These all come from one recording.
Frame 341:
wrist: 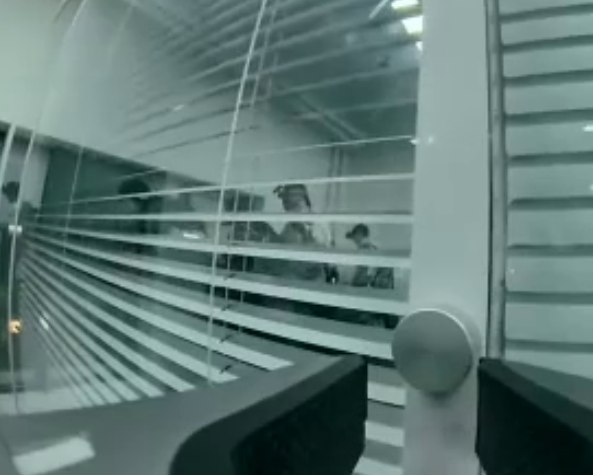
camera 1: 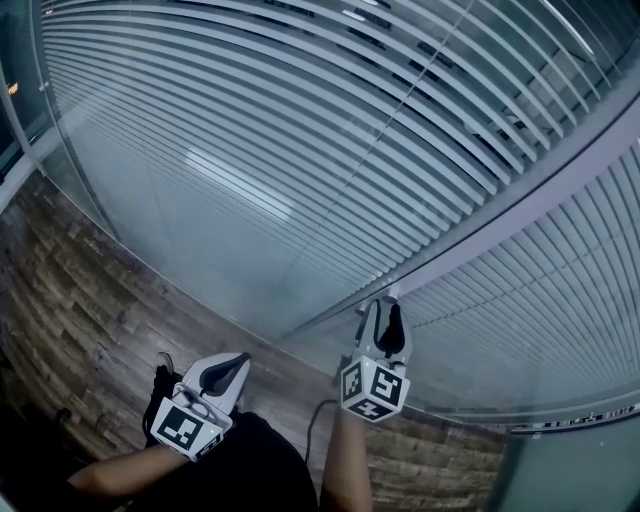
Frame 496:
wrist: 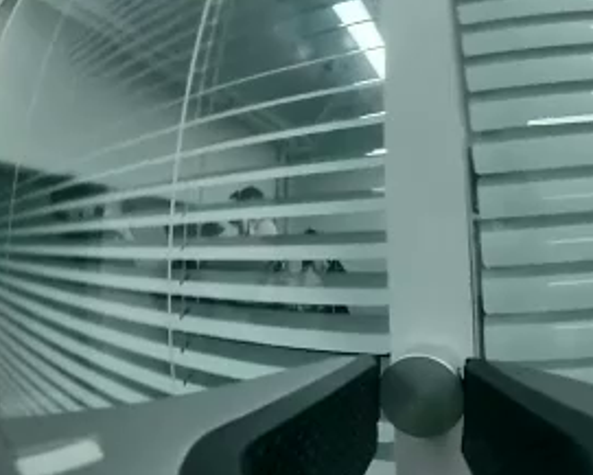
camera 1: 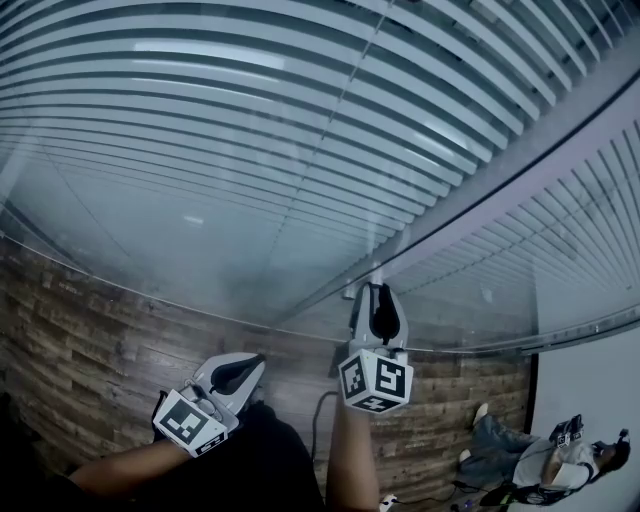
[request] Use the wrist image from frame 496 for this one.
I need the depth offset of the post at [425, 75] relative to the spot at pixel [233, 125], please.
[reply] -0.104 metres.
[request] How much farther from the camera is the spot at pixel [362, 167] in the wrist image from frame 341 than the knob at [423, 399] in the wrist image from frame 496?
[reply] 0.084 metres.
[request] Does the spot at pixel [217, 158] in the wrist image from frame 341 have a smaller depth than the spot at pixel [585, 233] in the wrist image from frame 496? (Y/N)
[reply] N.
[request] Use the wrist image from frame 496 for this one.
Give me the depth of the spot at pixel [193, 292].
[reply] 0.227 metres.
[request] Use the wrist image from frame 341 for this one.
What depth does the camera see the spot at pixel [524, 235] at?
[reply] 0.123 metres.
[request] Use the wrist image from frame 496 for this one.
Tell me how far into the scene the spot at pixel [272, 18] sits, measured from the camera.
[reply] 0.215 metres.
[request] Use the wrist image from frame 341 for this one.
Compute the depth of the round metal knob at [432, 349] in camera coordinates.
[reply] 0.107 metres.
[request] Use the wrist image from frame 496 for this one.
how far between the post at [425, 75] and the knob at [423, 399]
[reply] 0.125 metres.
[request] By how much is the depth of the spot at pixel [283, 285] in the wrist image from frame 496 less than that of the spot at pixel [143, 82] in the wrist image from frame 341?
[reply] 0.234 metres.
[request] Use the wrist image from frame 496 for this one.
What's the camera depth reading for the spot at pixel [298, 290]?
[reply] 0.182 metres.
